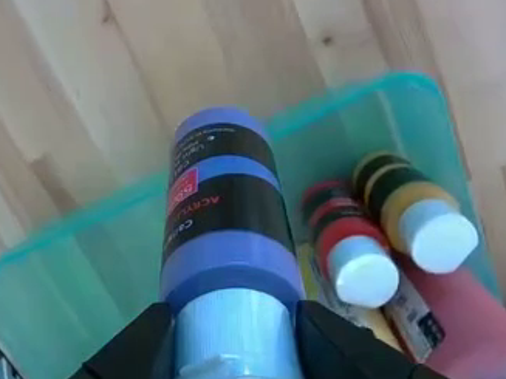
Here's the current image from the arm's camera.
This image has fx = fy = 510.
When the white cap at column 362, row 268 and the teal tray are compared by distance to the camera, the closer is the white cap.
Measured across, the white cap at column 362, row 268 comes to 26 mm.
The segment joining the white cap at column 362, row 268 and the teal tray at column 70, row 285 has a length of 200 mm.
